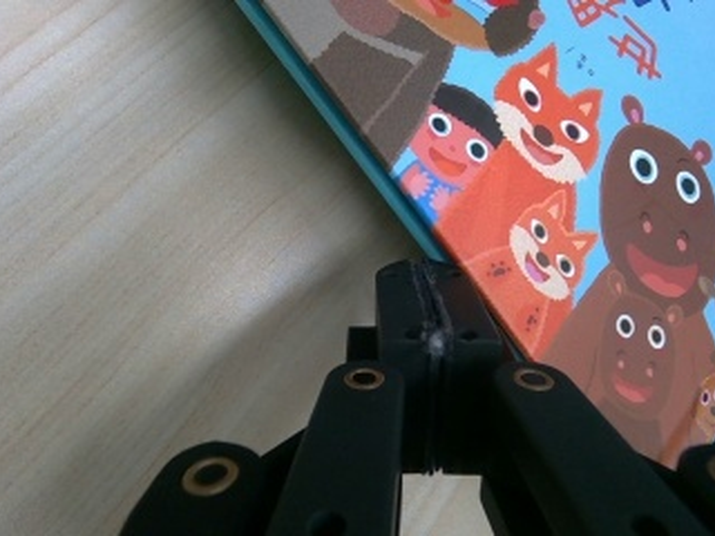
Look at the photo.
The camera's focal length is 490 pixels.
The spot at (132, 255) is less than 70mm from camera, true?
No.
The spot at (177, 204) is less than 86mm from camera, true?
No.
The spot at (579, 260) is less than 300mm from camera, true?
Yes.
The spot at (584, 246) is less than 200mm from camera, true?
Yes.
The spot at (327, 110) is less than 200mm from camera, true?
Yes.
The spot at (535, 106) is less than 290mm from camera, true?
Yes.
